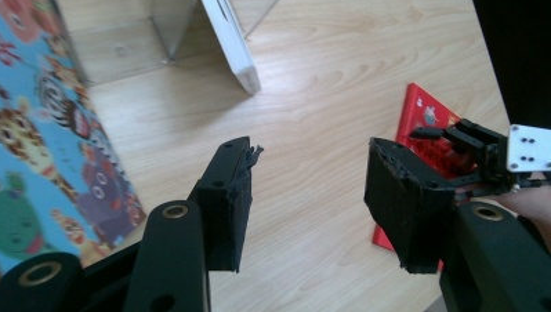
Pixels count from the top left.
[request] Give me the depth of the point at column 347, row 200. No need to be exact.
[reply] Close to 0.38 m.
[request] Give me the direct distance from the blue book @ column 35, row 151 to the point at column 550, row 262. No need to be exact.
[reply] Roughly 0.21 m.
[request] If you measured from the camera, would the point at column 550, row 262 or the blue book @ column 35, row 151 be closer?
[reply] The nearer one is the point at column 550, row 262.
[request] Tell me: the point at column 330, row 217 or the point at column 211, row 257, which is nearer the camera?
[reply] The point at column 211, row 257 is closest.
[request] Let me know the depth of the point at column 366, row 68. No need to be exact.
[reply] It's about 0.42 m away.
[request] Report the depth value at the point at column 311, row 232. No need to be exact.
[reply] 0.35 m from the camera.
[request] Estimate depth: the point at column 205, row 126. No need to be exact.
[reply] That's 0.31 m.
